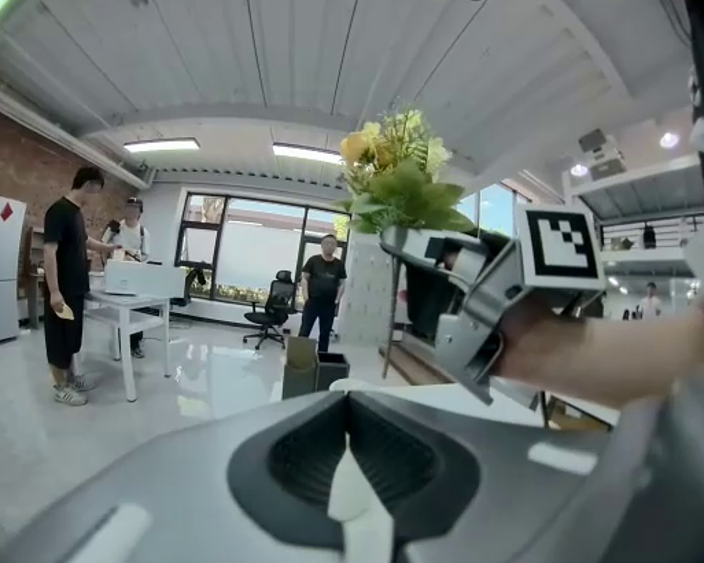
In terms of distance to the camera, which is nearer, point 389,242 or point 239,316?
point 389,242

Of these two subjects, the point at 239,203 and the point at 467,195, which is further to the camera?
the point at 239,203

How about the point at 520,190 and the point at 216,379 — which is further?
the point at 520,190

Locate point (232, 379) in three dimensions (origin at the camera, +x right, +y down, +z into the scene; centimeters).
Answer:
(-116.2, 96.0, 171.9)

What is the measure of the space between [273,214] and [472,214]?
456.7 centimetres

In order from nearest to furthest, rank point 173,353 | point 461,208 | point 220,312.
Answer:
point 173,353 → point 220,312 → point 461,208

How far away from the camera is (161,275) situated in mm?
1269

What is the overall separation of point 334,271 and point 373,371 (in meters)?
1.347

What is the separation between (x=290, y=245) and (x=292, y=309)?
127.1cm

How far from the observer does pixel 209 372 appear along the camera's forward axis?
1726 millimetres

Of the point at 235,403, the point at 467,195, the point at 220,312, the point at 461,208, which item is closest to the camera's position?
the point at 235,403

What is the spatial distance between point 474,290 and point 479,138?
105.30 inches

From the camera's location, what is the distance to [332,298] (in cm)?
238.2

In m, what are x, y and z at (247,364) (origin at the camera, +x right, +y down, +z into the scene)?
(-1.197, 0.957, 2.112)

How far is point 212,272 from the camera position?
11.731 ft

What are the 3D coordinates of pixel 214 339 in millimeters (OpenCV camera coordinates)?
(-2017, 854, 2622)

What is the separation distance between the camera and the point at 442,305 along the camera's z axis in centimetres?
17.5

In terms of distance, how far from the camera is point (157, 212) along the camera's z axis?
309.1 cm

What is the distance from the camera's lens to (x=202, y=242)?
3.565 meters

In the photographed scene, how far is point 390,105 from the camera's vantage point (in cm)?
166.8

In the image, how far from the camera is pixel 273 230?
382.7 cm

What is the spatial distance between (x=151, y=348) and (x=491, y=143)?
463.5 centimetres

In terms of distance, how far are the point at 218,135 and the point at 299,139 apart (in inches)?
44.79
